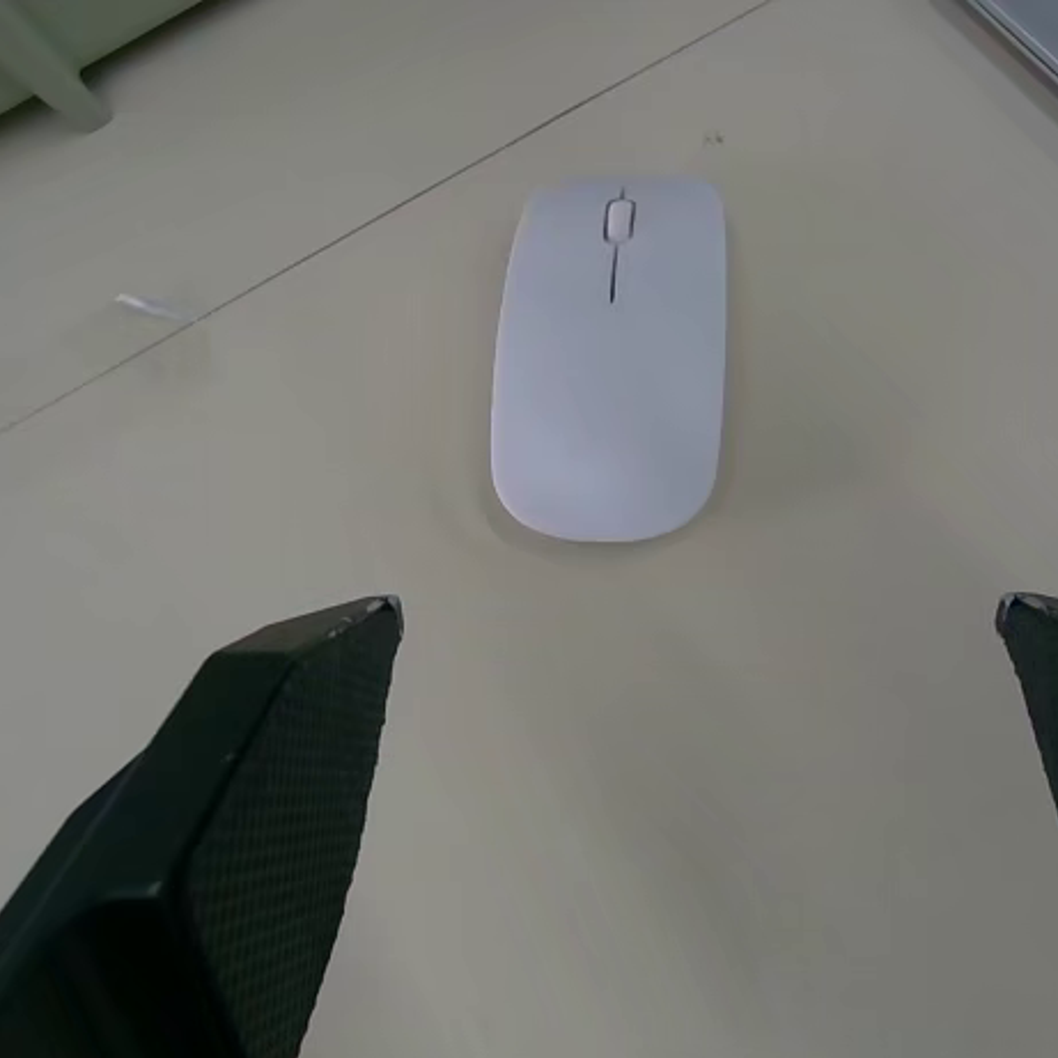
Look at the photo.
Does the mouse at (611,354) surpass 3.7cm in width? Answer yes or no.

yes

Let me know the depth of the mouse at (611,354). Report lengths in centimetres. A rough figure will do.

roughly 26cm

